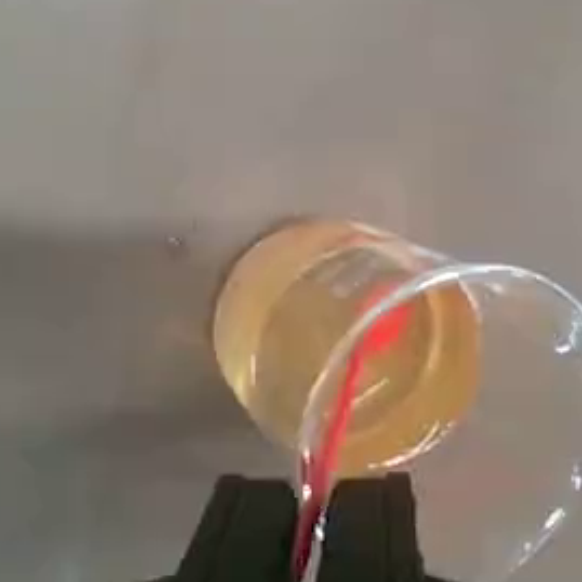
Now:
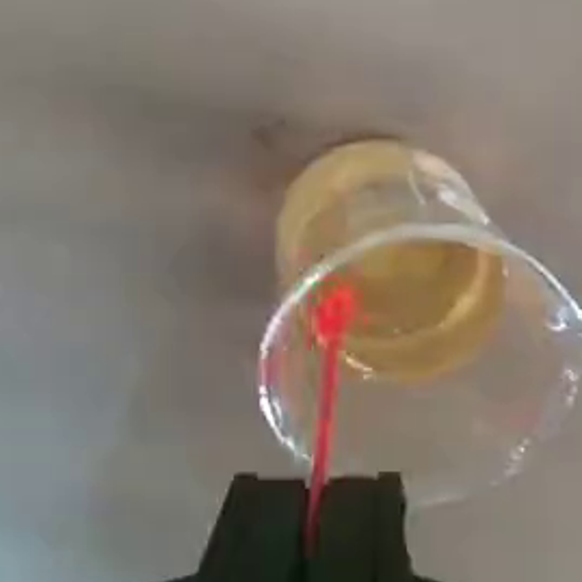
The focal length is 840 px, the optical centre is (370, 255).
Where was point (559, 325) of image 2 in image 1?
[568, 345]
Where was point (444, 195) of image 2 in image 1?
[413, 249]
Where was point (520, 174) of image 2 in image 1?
[440, 226]
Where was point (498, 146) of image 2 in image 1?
[414, 203]
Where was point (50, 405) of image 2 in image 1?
out of view
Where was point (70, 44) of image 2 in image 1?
out of view
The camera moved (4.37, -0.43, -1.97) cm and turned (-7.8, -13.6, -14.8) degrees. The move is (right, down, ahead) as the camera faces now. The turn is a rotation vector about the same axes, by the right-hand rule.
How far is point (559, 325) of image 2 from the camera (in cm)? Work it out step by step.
In image 1: (568, 345)
Lens distortion: small
With the camera's turn undone = (568, 345) rotated by (7.8, 13.6, 14.8) degrees = (772, 312)
Disparity in x = 772 - 559 = 213 px
Pixels from centre = 772 - 370 = 402 px
Depth = (focal length * move right - pixels from centre * move ahead) / disparity = (840 * 4.37 - 402 * (-1.97)) / 213 = (3670.8 - (-791.94)) / 213 = 4462.74 / 213 = 21.0 cm
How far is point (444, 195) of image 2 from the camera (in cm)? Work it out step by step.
In image 1: (413, 249)
Lens distortion: small
With the camera's turn undone = (413, 249) rotated by (7.8, 13.6, 14.8) degrees = (634, 170)
Disparity in x = 634 - 444 = 190 px
Pixels from centre = 634 - 370 = 264 px
Depth = (focal length * move right - pixels from centre * move ahead) / disparity = (840 * 4.37 - 264 * (-1.97)) / 190 = (3670.8 - (-520.08)) / 190 = 4190.88 / 190 = 22.1 cm
